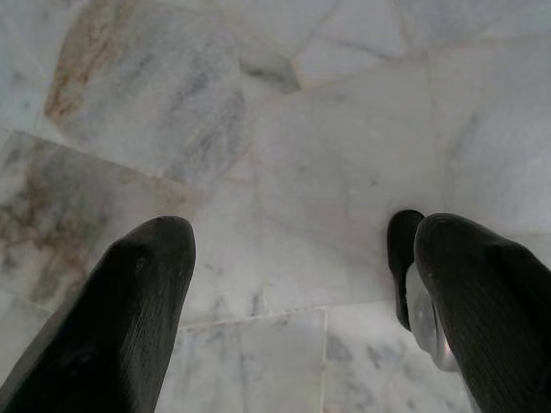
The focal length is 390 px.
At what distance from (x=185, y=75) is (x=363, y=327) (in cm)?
56.0

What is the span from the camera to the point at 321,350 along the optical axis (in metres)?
0.69

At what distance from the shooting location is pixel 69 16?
0.79m

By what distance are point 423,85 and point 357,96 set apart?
11.1 cm

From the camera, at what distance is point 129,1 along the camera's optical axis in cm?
75.3

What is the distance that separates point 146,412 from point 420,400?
708mm

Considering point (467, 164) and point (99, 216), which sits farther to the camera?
point (99, 216)

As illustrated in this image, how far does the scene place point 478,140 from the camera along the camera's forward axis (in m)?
0.64

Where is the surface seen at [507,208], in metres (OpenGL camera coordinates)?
(0.381, -0.004, -0.636)

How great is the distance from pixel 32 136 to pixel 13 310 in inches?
14.29

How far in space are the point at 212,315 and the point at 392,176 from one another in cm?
40.8

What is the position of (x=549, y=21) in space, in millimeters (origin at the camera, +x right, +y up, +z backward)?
(448, 302, -626)

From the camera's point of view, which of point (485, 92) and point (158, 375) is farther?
point (485, 92)

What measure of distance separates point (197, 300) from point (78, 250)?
0.27 m

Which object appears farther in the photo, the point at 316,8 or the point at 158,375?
the point at 316,8

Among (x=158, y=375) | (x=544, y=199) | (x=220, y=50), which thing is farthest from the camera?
(x=220, y=50)

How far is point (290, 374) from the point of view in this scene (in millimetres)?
697

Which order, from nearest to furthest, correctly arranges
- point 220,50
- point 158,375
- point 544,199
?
1. point 158,375
2. point 544,199
3. point 220,50

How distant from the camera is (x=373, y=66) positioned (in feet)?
2.20

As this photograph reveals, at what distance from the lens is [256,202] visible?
2.319 feet

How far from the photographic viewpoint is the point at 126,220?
75.3cm

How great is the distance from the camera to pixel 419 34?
65.8cm

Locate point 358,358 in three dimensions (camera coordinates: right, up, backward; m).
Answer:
(0.144, -0.264, -0.677)
